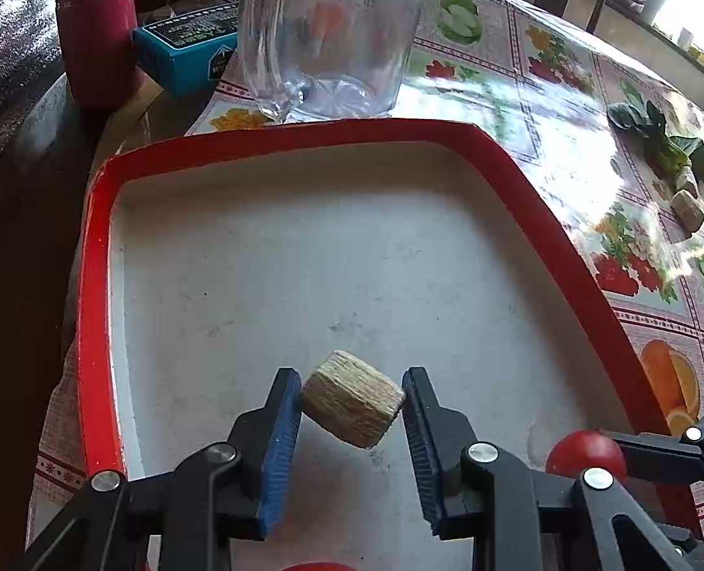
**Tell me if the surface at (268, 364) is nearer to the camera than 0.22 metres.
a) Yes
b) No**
a

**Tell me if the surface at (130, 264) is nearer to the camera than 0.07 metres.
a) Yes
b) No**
b

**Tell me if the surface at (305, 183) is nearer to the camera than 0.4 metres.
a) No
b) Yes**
b

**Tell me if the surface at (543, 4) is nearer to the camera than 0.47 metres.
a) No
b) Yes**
a

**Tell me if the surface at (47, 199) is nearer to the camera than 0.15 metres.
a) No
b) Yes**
a

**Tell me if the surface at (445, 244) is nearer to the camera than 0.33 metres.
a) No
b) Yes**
b

